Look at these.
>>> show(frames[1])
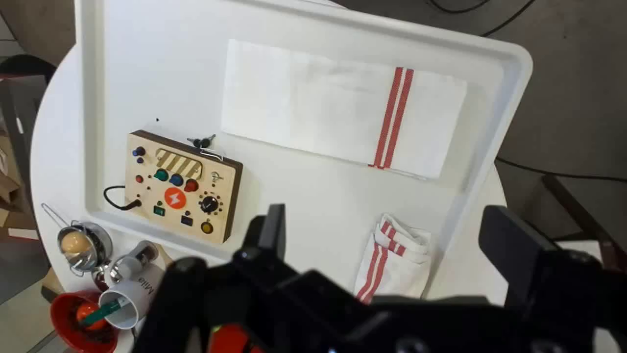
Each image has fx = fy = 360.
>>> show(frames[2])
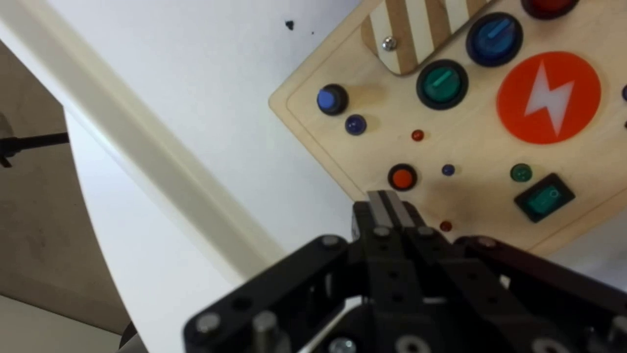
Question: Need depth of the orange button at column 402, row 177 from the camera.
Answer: 0.18 metres.

